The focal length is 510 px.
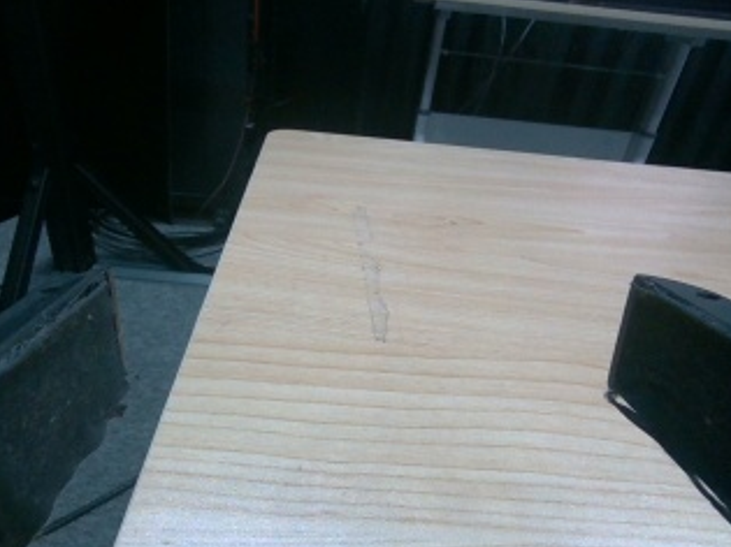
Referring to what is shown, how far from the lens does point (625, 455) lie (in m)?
0.188

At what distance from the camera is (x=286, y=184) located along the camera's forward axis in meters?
0.374

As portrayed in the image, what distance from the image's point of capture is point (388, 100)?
1.535m

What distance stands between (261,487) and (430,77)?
1.429 m

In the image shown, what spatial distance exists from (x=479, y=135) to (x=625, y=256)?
1.225 m

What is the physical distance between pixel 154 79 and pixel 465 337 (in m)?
1.418

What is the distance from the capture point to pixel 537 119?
1520 millimetres

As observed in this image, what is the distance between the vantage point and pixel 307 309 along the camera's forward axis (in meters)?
0.238

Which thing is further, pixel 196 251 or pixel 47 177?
pixel 196 251

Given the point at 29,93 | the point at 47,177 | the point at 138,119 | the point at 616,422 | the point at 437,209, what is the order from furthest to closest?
the point at 138,119
the point at 47,177
the point at 29,93
the point at 437,209
the point at 616,422

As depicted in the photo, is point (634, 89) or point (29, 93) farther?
point (634, 89)

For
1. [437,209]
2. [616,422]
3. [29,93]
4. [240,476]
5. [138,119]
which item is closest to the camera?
[240,476]

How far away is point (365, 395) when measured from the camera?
0.195 metres

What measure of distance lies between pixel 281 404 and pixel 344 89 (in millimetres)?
1463

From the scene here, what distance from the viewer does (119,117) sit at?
1399mm

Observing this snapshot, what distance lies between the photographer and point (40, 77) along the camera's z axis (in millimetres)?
834

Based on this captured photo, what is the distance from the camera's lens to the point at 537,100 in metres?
1.495

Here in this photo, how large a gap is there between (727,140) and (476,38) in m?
0.818

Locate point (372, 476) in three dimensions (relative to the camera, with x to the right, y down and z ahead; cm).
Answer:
(0.2, 6.6, 16.3)

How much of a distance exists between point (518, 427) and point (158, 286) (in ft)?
4.332

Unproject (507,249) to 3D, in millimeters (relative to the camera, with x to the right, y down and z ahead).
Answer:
(88, -15, 326)

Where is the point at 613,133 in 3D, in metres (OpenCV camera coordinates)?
(0.690, -0.393, 1.469)

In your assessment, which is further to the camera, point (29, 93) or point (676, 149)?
point (676, 149)
